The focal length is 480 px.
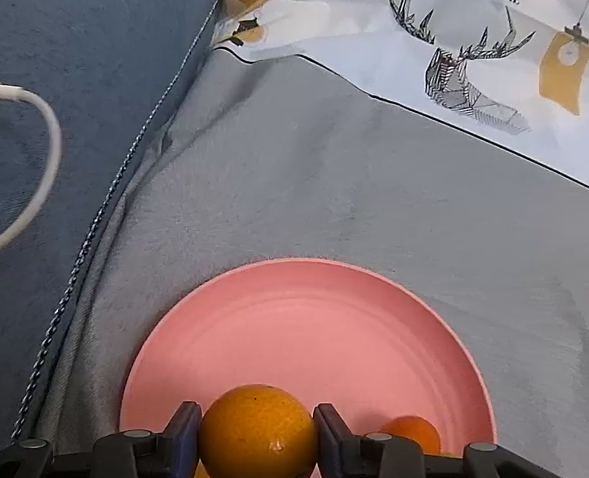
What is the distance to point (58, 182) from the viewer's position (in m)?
0.196

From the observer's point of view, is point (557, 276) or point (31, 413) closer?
point (31, 413)

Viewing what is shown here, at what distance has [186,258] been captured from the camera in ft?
0.896

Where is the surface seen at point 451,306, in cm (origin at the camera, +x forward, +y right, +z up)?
(31.8, 10.9, -4.5)

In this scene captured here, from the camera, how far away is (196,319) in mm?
251

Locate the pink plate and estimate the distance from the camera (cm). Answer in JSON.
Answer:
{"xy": [306, 318], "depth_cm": 27.5}

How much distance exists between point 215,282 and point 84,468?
0.177m

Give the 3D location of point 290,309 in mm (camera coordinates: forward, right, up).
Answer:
(276, -2, -40)

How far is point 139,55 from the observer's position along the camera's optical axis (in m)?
0.277

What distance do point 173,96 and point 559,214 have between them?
0.356 meters

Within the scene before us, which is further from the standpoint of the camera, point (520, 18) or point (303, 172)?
point (520, 18)

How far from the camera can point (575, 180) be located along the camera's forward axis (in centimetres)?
44.7

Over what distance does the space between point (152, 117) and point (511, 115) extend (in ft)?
1.234

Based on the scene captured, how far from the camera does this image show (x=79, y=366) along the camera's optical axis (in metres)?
0.212

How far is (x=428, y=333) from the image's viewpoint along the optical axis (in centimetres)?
27.4

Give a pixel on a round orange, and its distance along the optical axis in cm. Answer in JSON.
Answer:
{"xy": [259, 451], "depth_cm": 11.5}

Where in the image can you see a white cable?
[31, 215]

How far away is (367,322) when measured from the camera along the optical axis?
28.0 cm

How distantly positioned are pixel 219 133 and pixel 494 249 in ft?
0.756

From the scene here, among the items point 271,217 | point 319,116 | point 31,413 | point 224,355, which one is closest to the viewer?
point 31,413
